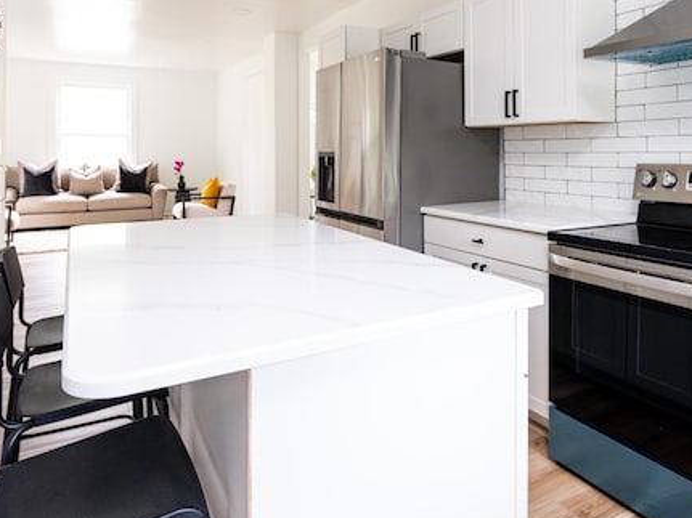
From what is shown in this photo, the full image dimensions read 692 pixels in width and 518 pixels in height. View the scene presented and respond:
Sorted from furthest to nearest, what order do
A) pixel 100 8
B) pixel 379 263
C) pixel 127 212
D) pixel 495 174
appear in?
pixel 127 212
pixel 100 8
pixel 495 174
pixel 379 263

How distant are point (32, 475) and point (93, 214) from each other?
27.8 ft

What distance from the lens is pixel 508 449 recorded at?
1.28 metres

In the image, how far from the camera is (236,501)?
107 cm

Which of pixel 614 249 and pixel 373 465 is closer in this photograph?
pixel 373 465

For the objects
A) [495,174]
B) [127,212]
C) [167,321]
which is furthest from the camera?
[127,212]

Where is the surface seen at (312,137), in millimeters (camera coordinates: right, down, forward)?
(-348, -1283, 6083)

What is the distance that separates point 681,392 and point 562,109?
1386mm

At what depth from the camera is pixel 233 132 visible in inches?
379

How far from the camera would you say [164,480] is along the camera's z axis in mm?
1106

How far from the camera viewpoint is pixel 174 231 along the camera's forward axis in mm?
2214

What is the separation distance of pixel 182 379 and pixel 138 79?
10156 mm

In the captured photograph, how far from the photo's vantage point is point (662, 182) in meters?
2.37

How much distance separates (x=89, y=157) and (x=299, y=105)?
17.0 feet

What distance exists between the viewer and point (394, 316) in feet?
3.39

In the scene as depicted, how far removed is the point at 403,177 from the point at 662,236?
141cm

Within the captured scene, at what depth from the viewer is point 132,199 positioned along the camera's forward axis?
29.7ft

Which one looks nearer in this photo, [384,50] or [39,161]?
[384,50]

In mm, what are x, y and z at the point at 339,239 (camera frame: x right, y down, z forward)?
(-20, -66, 1962)

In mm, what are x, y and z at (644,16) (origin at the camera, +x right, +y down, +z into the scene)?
(1227, -997, 2294)

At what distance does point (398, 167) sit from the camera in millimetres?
3121

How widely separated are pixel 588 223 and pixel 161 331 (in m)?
1.93

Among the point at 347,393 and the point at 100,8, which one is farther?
the point at 100,8
